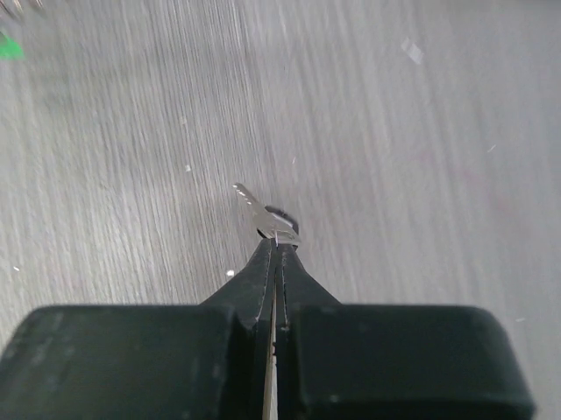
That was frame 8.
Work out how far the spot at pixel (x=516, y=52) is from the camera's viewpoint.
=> 320 mm
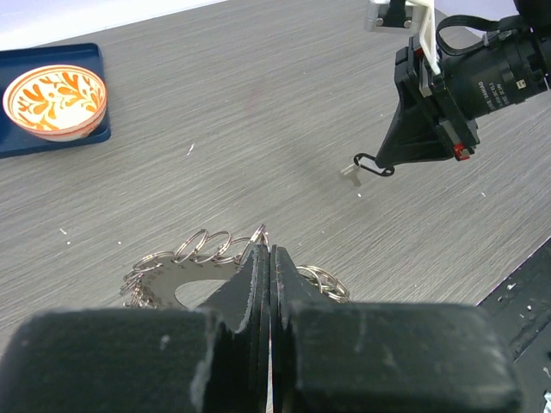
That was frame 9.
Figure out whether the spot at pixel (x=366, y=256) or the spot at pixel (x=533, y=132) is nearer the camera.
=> the spot at pixel (x=366, y=256)
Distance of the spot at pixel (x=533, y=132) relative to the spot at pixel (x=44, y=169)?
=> 743 mm
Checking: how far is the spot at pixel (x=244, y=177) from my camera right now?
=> 450 mm
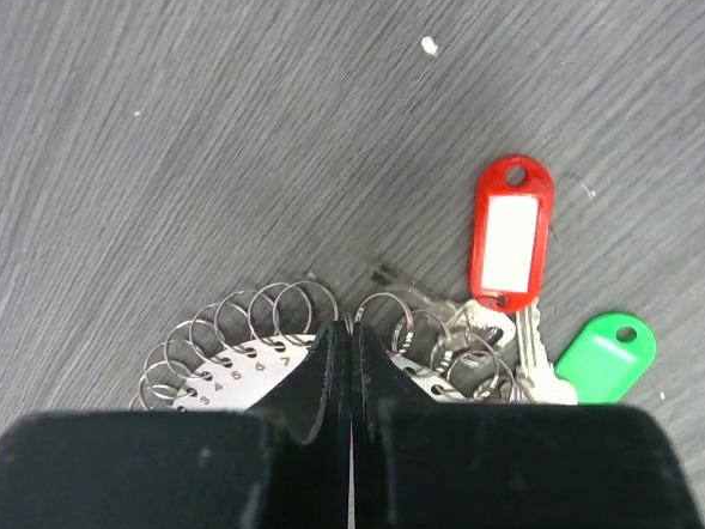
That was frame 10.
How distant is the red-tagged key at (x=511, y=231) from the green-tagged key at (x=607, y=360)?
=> 55 mm
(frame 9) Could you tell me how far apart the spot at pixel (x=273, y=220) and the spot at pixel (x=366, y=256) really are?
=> 120 mm
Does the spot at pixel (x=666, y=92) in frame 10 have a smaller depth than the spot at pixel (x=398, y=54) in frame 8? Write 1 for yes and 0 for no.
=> 1
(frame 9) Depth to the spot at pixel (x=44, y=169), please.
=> 424 mm
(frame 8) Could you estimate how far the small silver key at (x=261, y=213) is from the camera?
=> 253 mm
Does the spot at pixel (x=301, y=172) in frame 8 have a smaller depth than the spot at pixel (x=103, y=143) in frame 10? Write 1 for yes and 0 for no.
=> 0
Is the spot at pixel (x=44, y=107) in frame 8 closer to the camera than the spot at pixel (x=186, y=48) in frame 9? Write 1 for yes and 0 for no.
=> 1
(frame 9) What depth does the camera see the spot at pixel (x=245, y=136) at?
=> 490 mm
